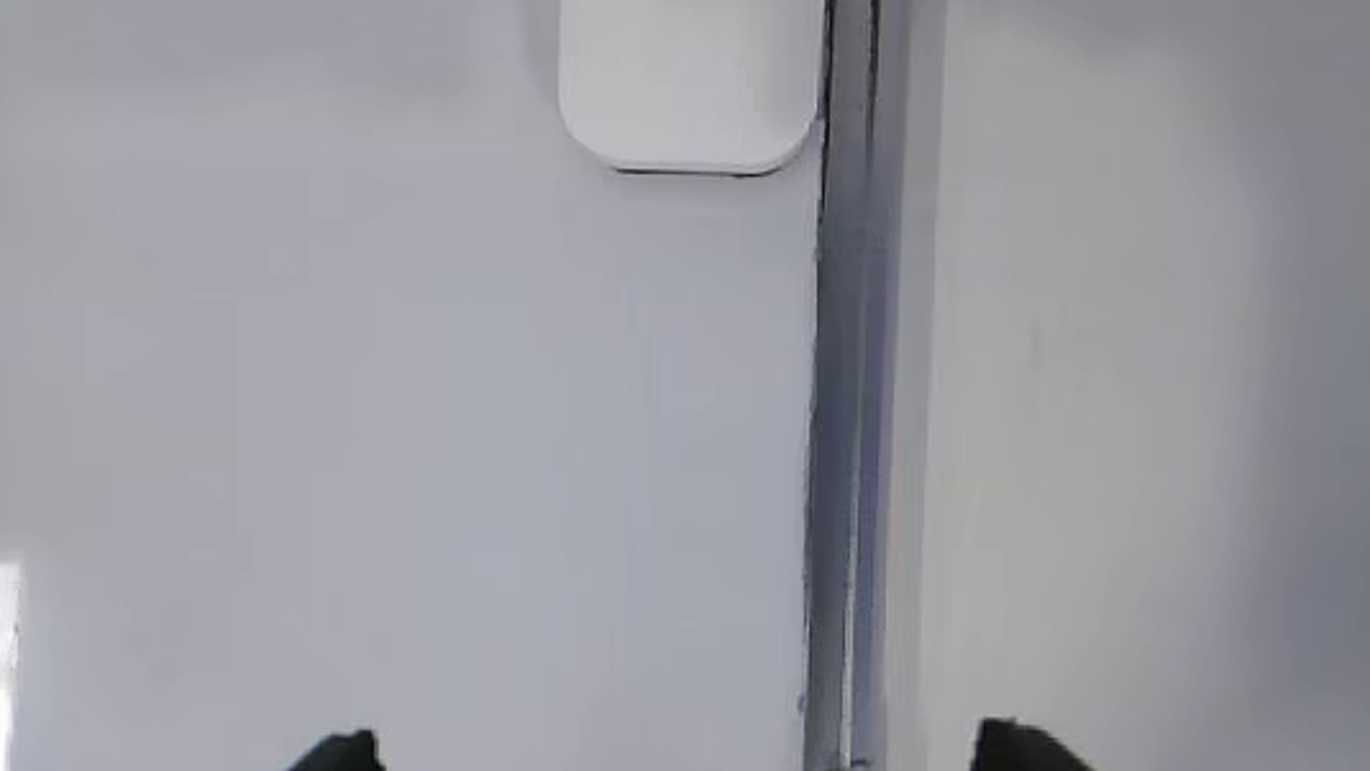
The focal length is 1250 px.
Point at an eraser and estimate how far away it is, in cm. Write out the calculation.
Pixel: (695, 78)
Edge pixels: (559, 75), (820, 75)
Apparent span = 820 - 559 = 261 px
Physical span: about 6.6 cm
Depth = focal length * physical span / apparent span = 1250 * 6.6 / 261 = 31.6 cm
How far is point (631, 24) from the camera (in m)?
0.319
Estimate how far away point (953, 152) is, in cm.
32.2
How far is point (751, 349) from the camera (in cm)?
32.6
